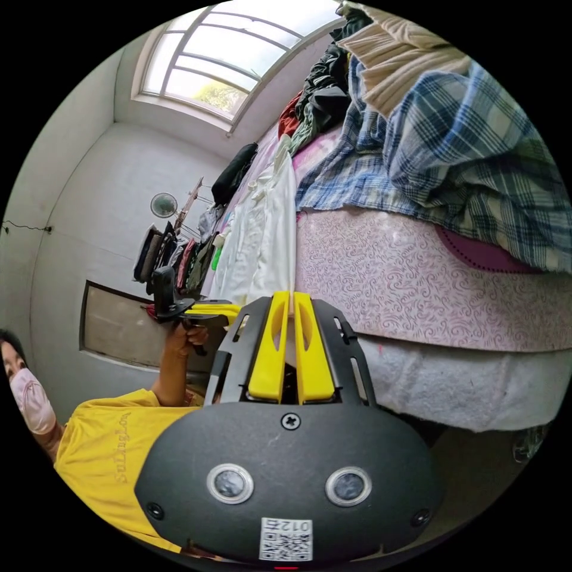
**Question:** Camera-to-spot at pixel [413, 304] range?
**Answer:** 4.1 inches

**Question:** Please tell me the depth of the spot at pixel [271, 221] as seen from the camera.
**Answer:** 13.8 inches

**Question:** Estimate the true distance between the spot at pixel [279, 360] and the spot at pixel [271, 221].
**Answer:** 13.3 inches

